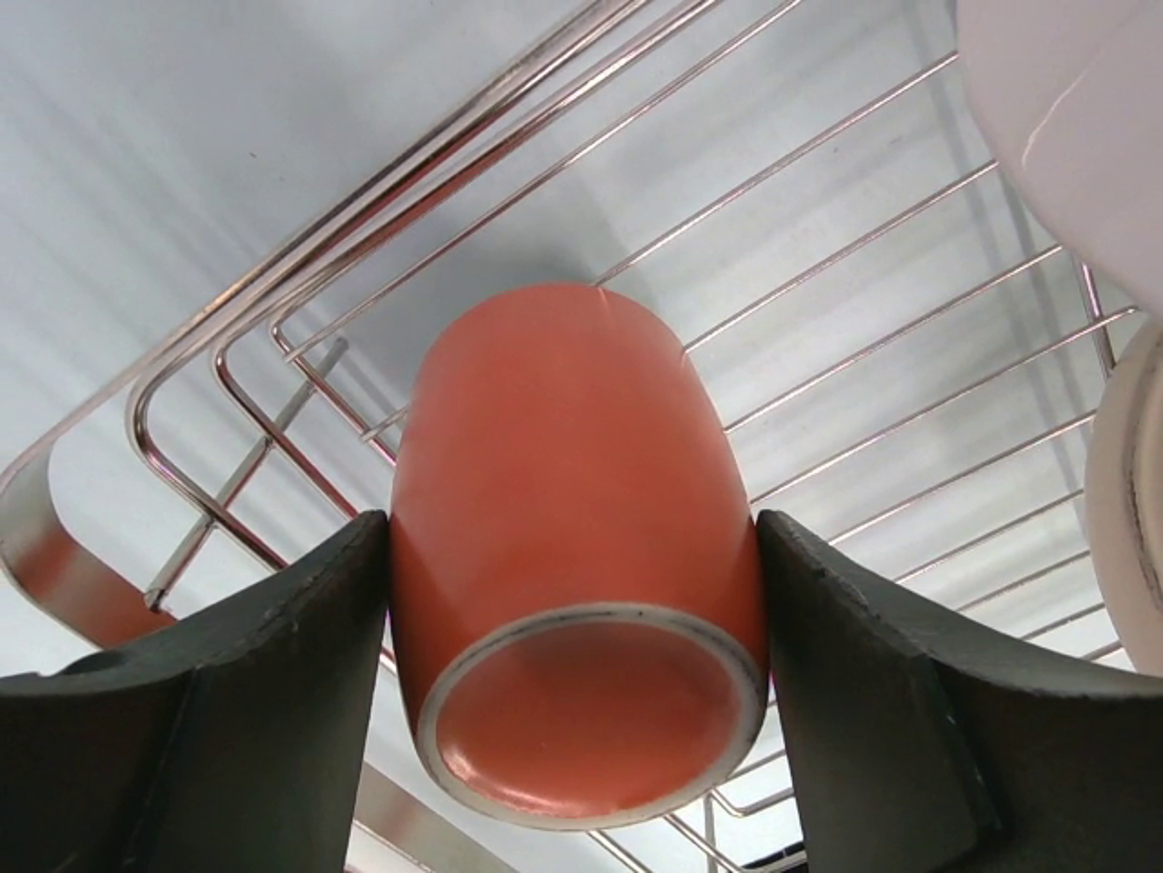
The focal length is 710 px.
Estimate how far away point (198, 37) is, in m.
0.168
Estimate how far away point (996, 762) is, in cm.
6.0
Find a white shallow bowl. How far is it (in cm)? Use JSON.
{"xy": [1063, 73], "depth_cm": 10.1}
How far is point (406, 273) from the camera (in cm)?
20.1
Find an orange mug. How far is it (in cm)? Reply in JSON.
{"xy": [578, 632], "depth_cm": 10.7}
